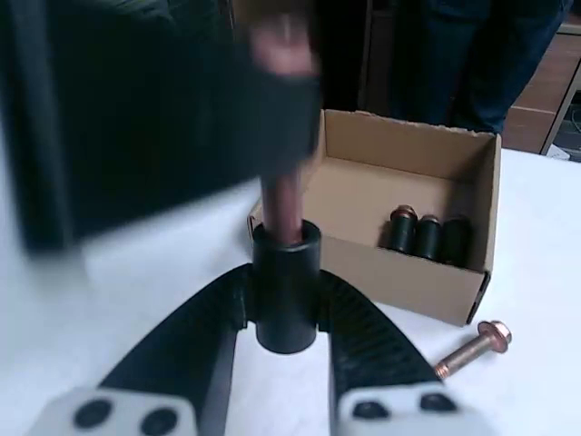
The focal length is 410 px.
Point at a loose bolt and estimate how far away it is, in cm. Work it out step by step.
Position in the image: (473, 349)
Endpoints: (441, 360), (509, 329)
Apparent size = sqrt((509 - 441)**2 + (360 - 329)**2) = 75 px
Physical size ~ 4.3 cm
Distance from the camera = focal length * physical size / apparent size = 410 * 4.3 / 75 = 23.5 cm
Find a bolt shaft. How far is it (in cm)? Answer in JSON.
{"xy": [282, 205], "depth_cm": 11.0}
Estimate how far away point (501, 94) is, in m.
0.906
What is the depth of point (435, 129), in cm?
34.5
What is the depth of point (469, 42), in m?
0.848
